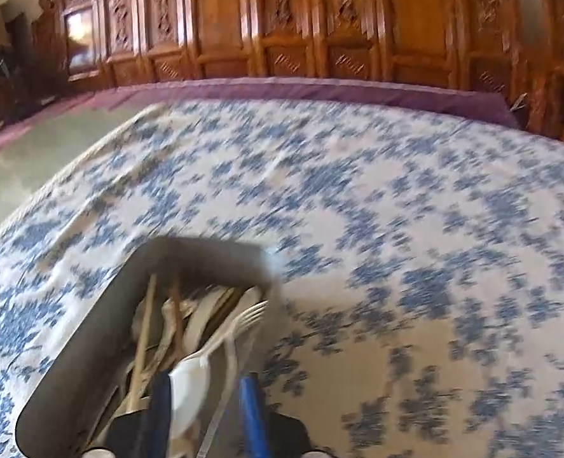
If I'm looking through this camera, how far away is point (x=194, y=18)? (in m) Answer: 1.348 metres.
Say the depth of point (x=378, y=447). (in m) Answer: 0.217 metres.
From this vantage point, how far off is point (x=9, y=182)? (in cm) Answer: 60.5 centimetres.
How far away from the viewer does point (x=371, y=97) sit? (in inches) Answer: 43.2 inches.
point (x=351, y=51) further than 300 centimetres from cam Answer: No.
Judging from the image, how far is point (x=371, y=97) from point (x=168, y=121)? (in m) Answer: 0.640 metres.
